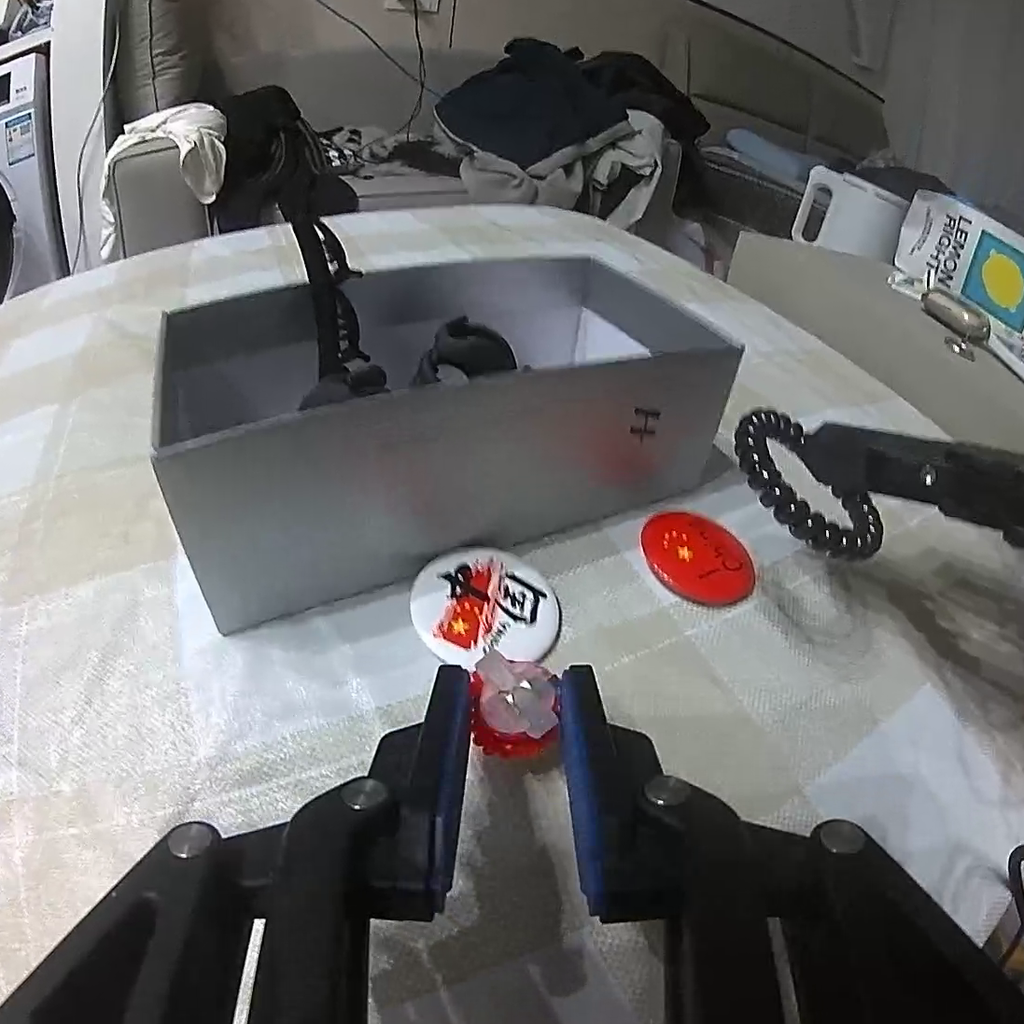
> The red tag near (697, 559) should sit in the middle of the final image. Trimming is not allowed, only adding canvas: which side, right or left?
Right.
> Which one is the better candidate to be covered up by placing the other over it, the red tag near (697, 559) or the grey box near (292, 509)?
The red tag.
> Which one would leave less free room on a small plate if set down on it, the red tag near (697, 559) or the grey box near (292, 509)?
The grey box.
